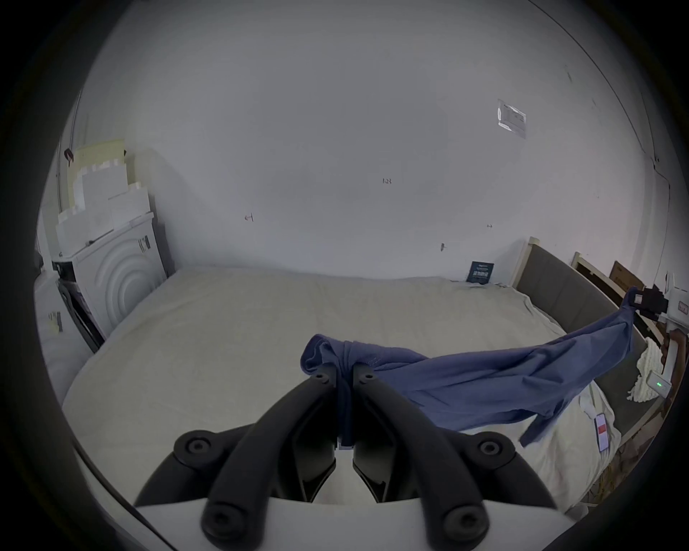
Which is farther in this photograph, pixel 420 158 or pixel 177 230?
pixel 177 230

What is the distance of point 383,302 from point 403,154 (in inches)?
25.62

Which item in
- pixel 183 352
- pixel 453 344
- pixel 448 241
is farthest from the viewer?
pixel 448 241

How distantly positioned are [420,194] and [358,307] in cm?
58.2

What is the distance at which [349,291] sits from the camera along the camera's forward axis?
0.884m

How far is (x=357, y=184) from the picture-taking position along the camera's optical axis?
0.838m

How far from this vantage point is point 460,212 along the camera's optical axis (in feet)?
2.889

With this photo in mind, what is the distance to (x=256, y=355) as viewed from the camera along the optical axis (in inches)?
20.81

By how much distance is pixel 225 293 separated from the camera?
30.23 inches

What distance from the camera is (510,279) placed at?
105.0 centimetres

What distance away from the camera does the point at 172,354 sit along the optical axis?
0.456 metres

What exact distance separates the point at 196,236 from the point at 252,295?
0.573 meters

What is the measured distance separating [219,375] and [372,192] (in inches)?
35.27

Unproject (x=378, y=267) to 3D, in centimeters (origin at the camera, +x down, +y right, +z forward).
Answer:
(-4.4, 17.1, 102.8)

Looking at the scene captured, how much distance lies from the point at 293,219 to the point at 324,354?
0.884 meters

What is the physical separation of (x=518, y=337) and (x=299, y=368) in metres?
0.836

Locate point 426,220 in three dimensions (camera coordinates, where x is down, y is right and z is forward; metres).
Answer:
(-0.267, 0.392, 0.910)

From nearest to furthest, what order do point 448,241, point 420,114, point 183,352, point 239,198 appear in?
point 183,352 → point 420,114 → point 239,198 → point 448,241

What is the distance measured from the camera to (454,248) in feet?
3.198

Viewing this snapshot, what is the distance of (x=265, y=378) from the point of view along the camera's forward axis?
465 mm

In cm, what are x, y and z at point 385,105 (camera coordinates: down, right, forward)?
(-73.2, 17.4, 65.8)

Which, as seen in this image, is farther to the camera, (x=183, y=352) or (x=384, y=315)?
(x=384, y=315)
